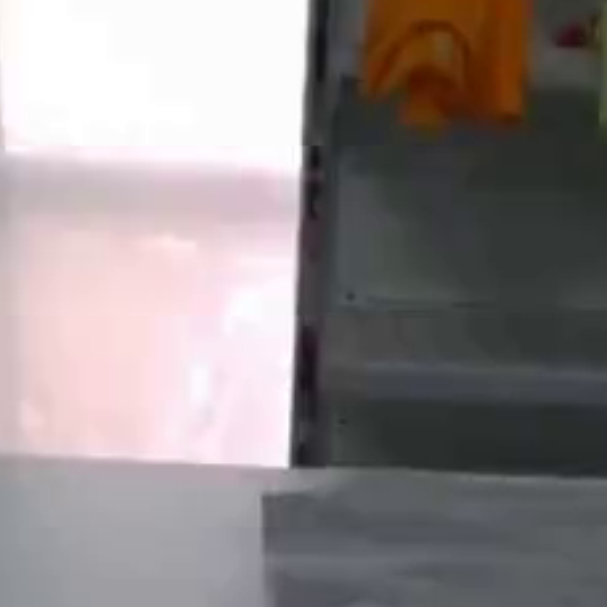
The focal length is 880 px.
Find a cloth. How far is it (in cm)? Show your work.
Pixel: (446, 43)
Edge pixels: (363, 47), (527, 60)
Size in the image = √((527 - 363)² + (60 - 47)²) = 165 px
Physical size ≈ 17.8 cm
Depth = focal length × physical size / size in the image = 880 × 17.8 / 165 = 94.9 cm
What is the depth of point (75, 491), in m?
0.468
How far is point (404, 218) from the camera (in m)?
1.356
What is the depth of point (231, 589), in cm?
37.6
